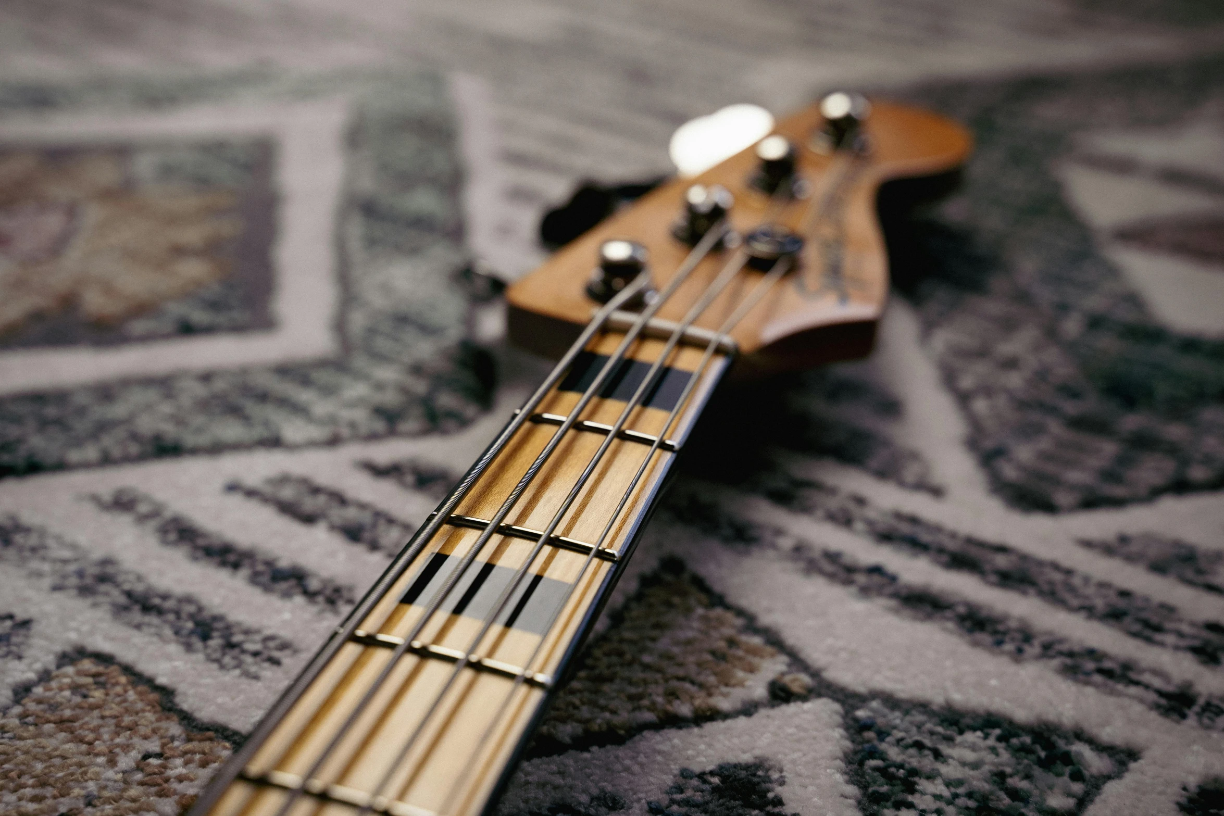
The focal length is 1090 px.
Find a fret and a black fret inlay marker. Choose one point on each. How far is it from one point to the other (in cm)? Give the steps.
Fret: pixel (452, 656), depth ≈ 22.6 cm
Black fret inlay marker: pixel (487, 592), depth ≈ 24.0 cm
Difference across the image ≈ 1.2 cm
Depth difference = 24.0 − 22.6 = 1.4 cm
Distance = √(difference across the image² + depth difference²) = √(1.2² + 1.4²) = 1.8 cm
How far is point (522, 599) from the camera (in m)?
0.239
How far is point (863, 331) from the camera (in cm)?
35.4
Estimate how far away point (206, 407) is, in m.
0.359
